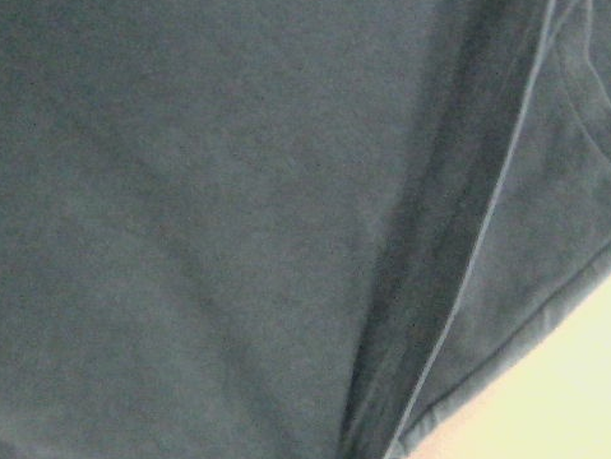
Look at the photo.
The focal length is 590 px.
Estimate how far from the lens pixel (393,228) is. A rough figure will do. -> Depth: 0.19 meters.
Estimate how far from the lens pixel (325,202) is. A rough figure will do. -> Depth: 0.19 meters.
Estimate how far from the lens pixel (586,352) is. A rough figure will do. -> Depth: 0.22 meters.
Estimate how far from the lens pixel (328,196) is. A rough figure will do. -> Depth: 0.19 meters.
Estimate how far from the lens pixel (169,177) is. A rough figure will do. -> Depth: 0.17 meters.
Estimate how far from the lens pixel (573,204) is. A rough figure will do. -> Depth: 0.21 meters.
